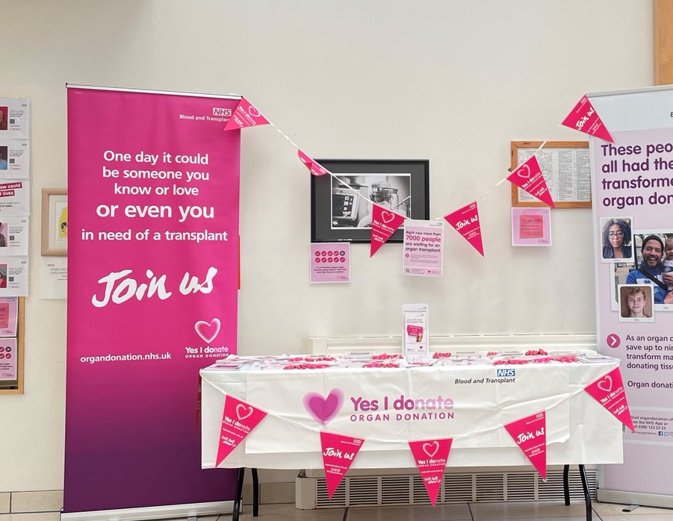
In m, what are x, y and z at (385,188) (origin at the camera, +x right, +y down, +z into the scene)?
(0.26, -0.37, 3.53)

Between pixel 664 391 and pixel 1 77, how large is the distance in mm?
3643

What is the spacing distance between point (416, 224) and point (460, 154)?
50 centimetres

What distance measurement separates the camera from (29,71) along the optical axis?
3.57 metres

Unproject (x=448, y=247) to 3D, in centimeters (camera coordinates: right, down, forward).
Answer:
(59, -7, 354)

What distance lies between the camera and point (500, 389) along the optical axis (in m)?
2.84

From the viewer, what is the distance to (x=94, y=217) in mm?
3242

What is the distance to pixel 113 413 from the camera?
3.24m

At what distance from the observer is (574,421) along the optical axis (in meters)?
2.86

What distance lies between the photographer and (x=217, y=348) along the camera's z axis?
331cm

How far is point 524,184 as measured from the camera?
331 centimetres

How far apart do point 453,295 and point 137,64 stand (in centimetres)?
202

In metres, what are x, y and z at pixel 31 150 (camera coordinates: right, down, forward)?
(-1.54, -0.56, 3.56)

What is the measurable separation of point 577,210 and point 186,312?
206 centimetres

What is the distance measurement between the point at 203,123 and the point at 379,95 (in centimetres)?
91

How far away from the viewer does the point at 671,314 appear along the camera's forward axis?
10.5 ft

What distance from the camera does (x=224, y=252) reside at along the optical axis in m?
3.35

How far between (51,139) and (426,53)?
1.97 m
